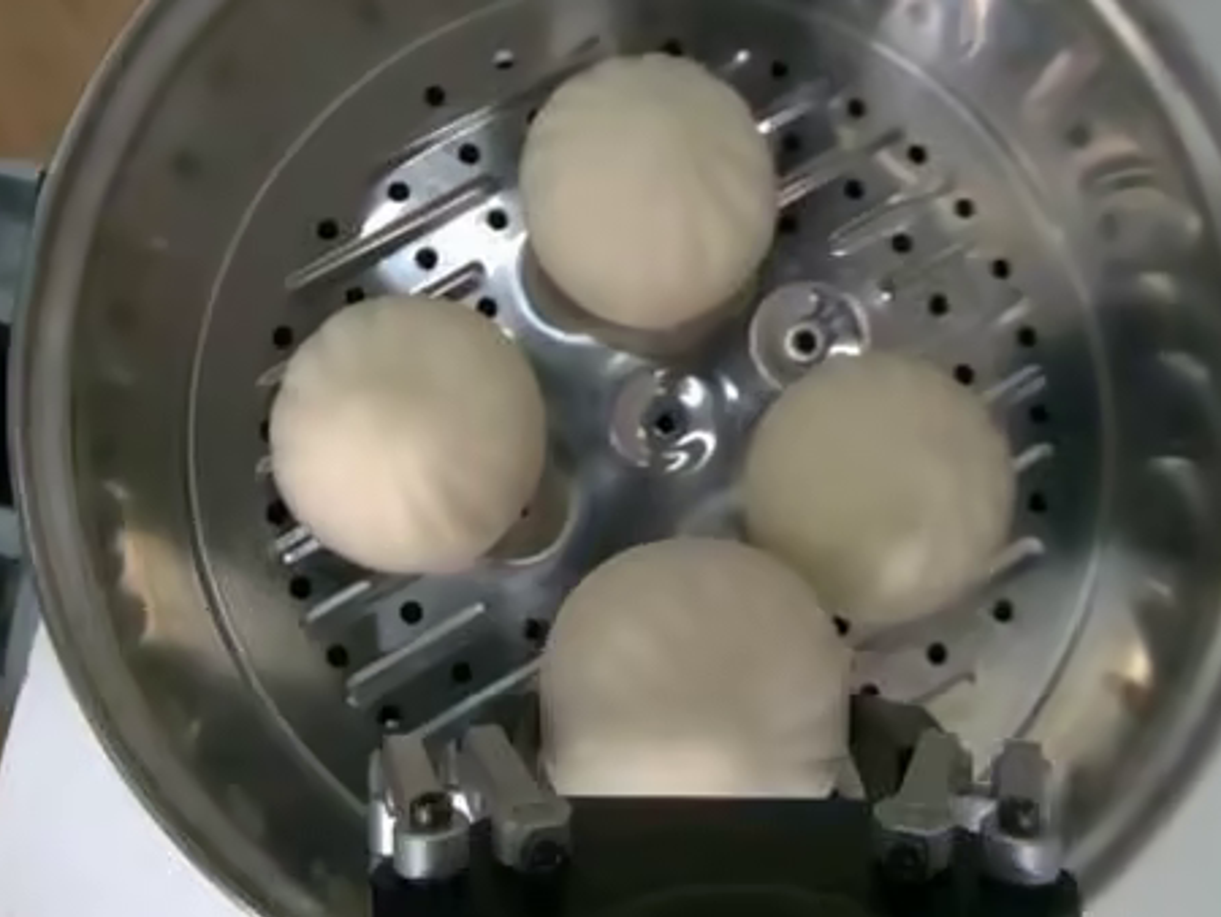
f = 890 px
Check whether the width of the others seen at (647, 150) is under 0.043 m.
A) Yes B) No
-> B
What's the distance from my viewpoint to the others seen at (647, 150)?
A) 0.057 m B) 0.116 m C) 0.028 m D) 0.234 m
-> D
